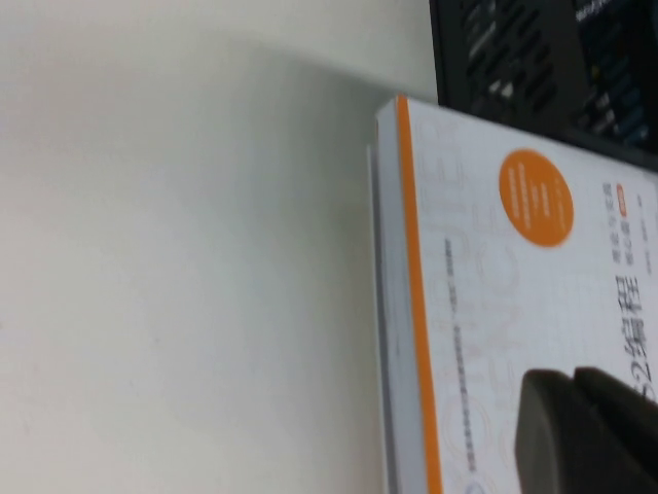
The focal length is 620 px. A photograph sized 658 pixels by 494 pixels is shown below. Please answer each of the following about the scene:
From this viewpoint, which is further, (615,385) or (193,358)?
(193,358)

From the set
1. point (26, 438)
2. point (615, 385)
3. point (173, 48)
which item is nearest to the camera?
point (615, 385)

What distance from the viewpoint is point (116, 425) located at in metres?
0.249

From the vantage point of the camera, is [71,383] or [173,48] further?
[173,48]

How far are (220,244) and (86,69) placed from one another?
101 millimetres

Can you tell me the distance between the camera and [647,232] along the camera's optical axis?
0.335 meters

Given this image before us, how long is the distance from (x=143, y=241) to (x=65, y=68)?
0.087 m

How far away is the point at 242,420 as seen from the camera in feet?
0.909

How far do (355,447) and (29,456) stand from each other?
0.145m

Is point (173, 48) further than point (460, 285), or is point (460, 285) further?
point (173, 48)

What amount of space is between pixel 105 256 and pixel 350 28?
0.731 feet

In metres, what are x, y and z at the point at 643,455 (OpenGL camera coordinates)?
(0.043, -0.027, -0.084)

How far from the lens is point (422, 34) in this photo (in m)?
0.432

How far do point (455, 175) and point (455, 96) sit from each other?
0.138 m

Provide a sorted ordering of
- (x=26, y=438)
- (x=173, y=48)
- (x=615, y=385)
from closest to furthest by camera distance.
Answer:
(x=615, y=385) < (x=26, y=438) < (x=173, y=48)

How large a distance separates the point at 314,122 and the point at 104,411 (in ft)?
0.630

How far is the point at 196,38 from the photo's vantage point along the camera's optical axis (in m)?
0.330

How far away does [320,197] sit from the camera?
340mm

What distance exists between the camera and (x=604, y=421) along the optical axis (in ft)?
0.294

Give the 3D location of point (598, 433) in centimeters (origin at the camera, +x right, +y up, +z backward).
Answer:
(3.8, -2.5, -8.6)

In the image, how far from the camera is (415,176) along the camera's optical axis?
26.1 centimetres

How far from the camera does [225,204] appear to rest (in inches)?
12.10

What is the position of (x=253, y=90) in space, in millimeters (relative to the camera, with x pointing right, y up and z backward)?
(-39, 90, -339)
